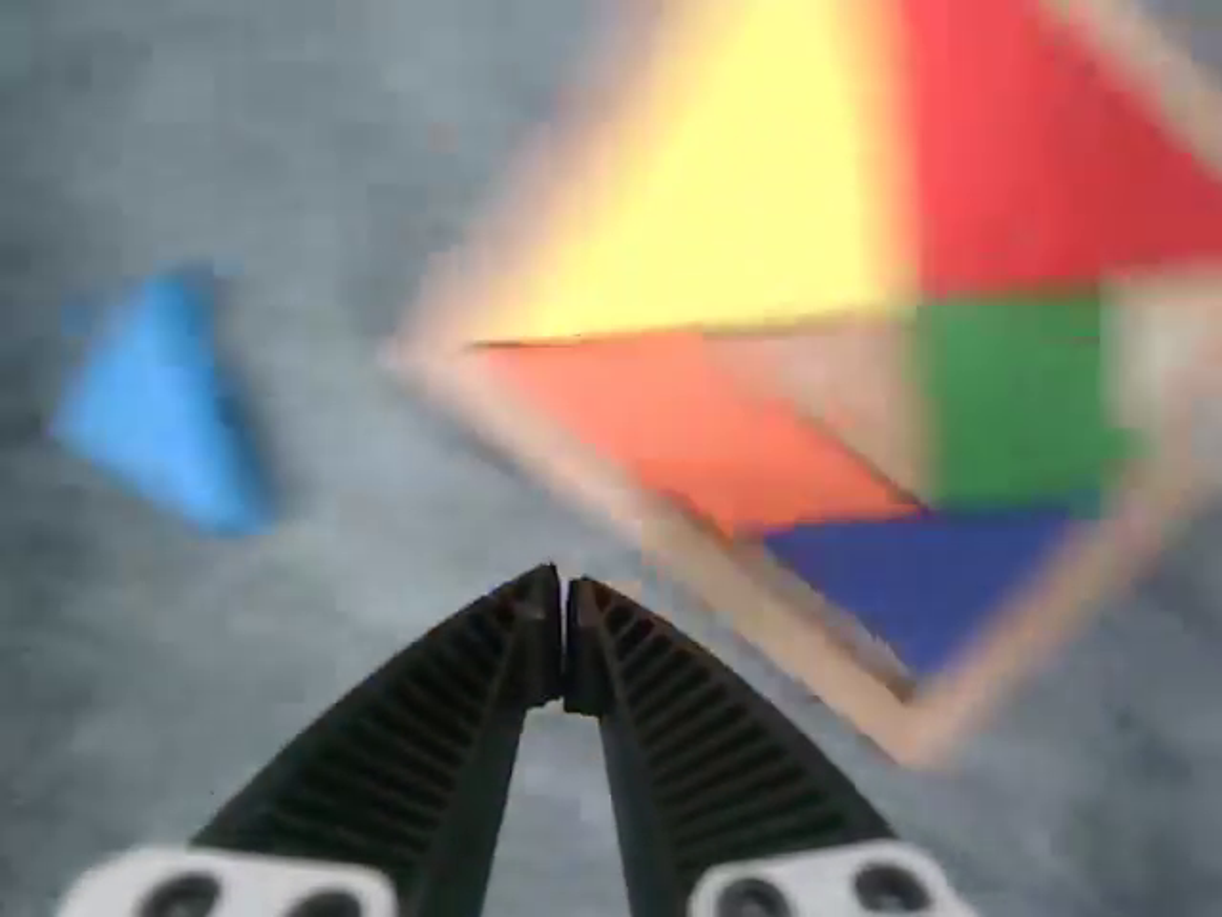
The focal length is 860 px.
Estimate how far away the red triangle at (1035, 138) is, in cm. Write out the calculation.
True size ≈ 4.0 cm
Endpoints: (917, 148), (1164, 128)
Size in the image = √((1164 - 917)² + (148 - 128)²) = 248 px
Distance = focal length · true size / size in the image = 860 · 4.0 / 248 = 13.9 cm
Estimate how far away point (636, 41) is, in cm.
14.9
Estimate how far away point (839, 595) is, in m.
0.164
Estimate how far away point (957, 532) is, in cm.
16.1
